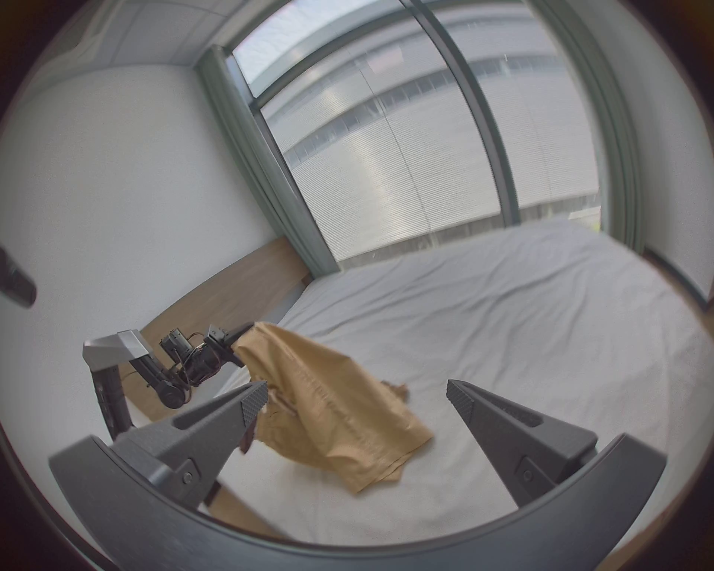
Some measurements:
point (186,348) distance from lens: 31.7cm
point (341,334) depth from viewpoint: 81.9cm
Euclidean distance point (365,207) to point (457,199): 65.8cm
